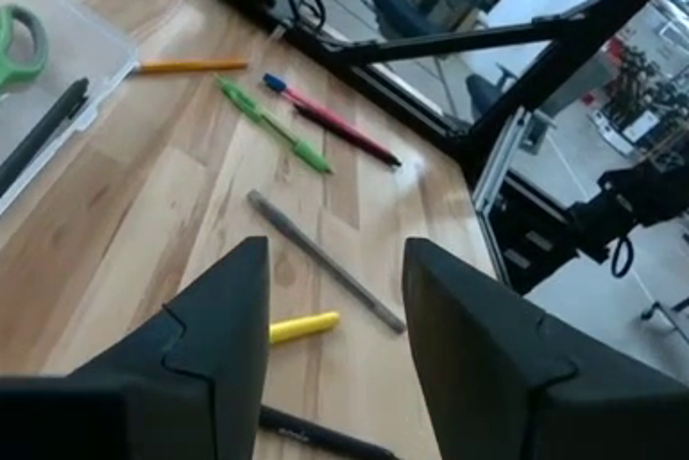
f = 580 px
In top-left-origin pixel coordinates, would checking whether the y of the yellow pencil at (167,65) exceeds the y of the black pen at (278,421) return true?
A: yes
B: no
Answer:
B
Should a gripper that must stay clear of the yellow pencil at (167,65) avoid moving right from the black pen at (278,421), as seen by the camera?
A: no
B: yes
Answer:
A
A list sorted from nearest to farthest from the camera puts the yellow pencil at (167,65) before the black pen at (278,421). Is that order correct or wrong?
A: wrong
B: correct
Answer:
A
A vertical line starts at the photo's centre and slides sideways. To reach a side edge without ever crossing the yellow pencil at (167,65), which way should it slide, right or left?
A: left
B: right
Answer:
B
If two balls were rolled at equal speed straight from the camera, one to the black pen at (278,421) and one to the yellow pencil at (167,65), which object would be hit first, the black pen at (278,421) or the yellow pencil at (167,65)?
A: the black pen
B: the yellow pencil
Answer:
A
